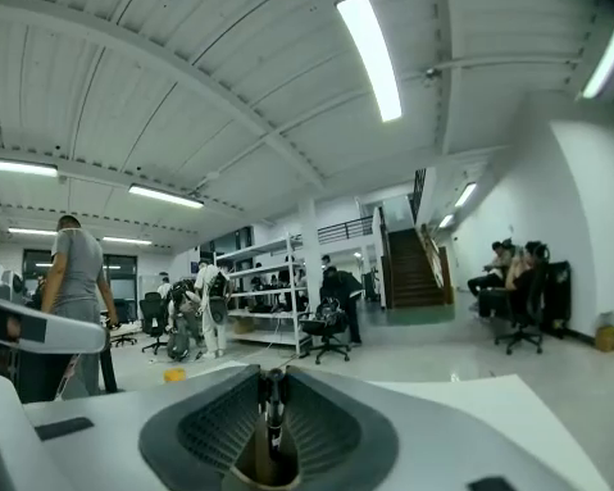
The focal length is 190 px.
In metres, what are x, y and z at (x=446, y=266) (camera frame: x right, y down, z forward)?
(3.011, 0.353, 3.822)

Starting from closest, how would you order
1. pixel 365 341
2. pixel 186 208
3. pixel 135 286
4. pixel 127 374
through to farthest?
1. pixel 127 374
2. pixel 365 341
3. pixel 186 208
4. pixel 135 286

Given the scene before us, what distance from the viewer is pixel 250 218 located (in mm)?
4099

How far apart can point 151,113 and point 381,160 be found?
3.156 meters

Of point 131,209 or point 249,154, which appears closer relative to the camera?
point 249,154

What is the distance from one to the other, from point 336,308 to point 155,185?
10.993 feet

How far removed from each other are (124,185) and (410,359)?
446.0 cm

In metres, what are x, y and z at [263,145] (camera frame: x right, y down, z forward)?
(-0.540, -1.346, 2.444)

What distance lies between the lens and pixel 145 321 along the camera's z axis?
2598mm

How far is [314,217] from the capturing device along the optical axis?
353.7 centimetres

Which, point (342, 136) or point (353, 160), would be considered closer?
point (342, 136)

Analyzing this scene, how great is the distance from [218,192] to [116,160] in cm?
178.1

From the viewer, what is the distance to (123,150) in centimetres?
170.3

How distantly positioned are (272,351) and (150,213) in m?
3.706

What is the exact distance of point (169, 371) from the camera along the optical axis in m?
1.281

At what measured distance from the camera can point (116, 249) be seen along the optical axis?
12.967ft

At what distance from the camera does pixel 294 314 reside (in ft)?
9.024

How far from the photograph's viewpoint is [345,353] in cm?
228.4

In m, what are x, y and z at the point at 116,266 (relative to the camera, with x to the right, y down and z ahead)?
(-5.465, 0.410, 3.962)

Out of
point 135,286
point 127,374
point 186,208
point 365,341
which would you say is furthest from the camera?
point 135,286

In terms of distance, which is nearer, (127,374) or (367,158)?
(127,374)

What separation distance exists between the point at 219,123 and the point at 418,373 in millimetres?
3424

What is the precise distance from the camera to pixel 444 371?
1.574 m
